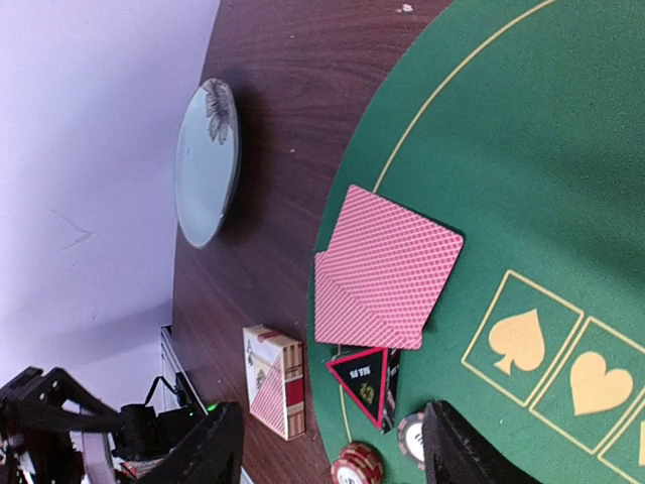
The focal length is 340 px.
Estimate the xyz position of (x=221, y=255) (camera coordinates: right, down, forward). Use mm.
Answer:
(-122, 18, 379)

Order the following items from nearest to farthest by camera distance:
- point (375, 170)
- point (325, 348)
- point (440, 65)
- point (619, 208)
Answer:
point (619, 208), point (440, 65), point (375, 170), point (325, 348)

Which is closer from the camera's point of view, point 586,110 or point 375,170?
point 586,110

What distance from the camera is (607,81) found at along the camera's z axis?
0.332 ft

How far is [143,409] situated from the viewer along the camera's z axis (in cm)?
42.6

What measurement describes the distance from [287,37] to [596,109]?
260 mm

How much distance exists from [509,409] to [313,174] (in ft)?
0.659

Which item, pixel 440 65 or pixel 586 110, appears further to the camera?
pixel 440 65

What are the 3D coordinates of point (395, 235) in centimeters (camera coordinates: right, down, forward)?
(3.9, -0.2, 19.2)

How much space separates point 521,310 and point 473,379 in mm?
46

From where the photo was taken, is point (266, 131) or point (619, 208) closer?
point (619, 208)

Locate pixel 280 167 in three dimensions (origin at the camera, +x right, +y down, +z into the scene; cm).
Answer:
(-4.0, -6.1, 28.3)

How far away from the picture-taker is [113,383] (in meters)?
0.603

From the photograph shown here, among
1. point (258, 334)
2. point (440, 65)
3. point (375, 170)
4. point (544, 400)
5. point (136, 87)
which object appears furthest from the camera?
point (136, 87)

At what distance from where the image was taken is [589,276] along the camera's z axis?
0.115m

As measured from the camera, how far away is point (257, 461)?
35.2 centimetres

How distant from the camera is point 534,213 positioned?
13.4 cm

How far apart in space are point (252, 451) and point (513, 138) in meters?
0.417

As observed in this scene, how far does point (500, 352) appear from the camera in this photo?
0.481ft

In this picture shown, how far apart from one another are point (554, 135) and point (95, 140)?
54.9cm

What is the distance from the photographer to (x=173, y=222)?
55.5cm

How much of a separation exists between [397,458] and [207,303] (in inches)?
12.31

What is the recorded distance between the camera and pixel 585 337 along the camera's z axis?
0.115 meters
